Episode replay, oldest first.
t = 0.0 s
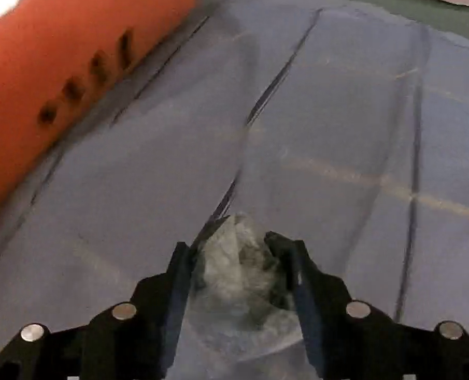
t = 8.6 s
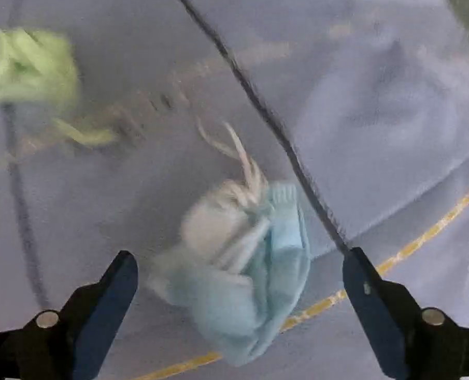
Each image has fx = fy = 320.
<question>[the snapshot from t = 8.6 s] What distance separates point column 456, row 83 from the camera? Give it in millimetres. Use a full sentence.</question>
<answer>The photo places point column 456, row 83 at a depth of 202 mm.</answer>
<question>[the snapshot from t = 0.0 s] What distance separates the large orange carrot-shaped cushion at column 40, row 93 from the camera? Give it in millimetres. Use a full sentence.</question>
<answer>From where the picture was taken, the large orange carrot-shaped cushion at column 40, row 93 is about 230 mm away.</answer>
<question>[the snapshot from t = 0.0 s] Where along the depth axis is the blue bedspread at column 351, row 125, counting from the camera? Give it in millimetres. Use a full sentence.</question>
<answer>The camera depth at the blue bedspread at column 351, row 125 is 272 mm.</answer>
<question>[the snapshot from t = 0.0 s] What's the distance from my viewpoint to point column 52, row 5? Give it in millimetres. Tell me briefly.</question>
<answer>The camera depth at point column 52, row 5 is 222 mm.</answer>
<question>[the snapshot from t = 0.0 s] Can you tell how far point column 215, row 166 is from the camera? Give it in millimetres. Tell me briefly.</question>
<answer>Point column 215, row 166 is at a depth of 260 mm.</answer>
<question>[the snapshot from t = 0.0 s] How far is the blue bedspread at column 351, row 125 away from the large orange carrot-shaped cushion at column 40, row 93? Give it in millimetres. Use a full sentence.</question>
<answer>The real-world distance between the blue bedspread at column 351, row 125 and the large orange carrot-shaped cushion at column 40, row 93 is approximately 279 mm.</answer>
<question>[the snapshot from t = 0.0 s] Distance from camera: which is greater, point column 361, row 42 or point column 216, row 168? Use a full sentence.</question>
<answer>Between point column 361, row 42 and point column 216, row 168, the one lying at greater depth is point column 361, row 42.</answer>
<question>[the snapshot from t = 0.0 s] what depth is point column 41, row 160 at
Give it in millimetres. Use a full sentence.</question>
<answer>Relative to the camera, point column 41, row 160 sits at a depth of 273 mm.</answer>
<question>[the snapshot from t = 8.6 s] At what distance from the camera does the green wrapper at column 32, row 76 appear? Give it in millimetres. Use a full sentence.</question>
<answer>From the look of it, the green wrapper at column 32, row 76 is 181 mm from the camera.</answer>
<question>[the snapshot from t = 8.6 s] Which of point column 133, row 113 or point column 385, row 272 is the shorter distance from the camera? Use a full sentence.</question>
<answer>Between point column 133, row 113 and point column 385, row 272, the one that comes first in depth is point column 385, row 272.</answer>
